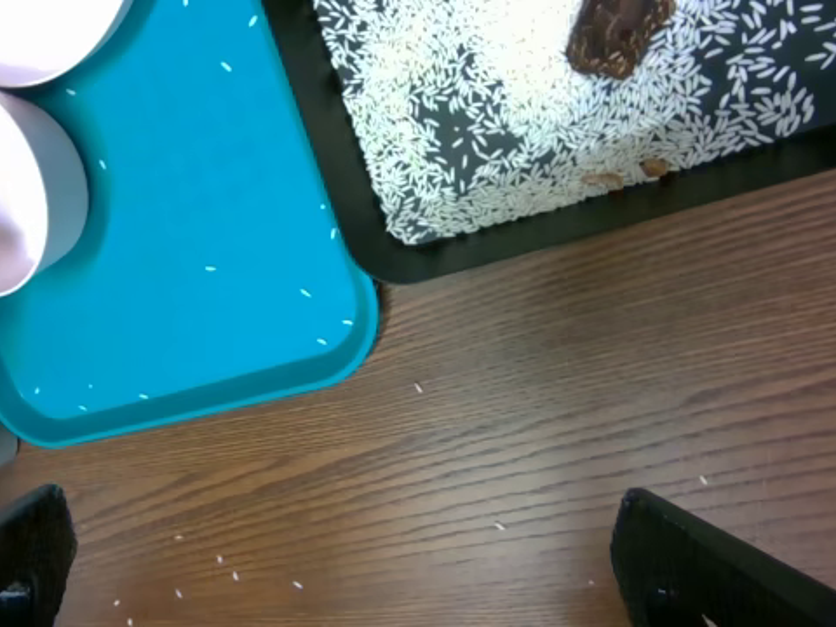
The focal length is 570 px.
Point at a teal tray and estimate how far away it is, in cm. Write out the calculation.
Position in the image: (202, 312)
Edges: (67, 75), (203, 413)
Size in the image = √((203 - 67)² + (413 - 75)²) = 364 px
Physical size ≈ 20.8 cm
Distance from the camera = focal length · physical size / size in the image = 570 · 20.8 / 364 = 32.6 cm
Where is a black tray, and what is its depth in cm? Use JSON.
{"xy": [835, 147], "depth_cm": 21.4}
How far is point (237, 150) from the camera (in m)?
0.297
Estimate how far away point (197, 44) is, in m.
0.286
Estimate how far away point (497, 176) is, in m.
0.262
